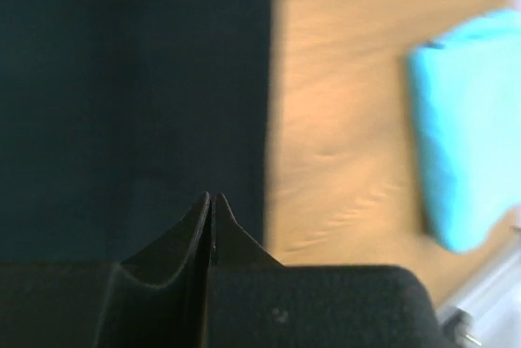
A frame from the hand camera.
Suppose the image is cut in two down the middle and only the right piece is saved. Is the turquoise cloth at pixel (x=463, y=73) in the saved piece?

yes

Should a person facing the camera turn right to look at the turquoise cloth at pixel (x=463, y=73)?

no

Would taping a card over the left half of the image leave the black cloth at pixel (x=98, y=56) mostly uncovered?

no

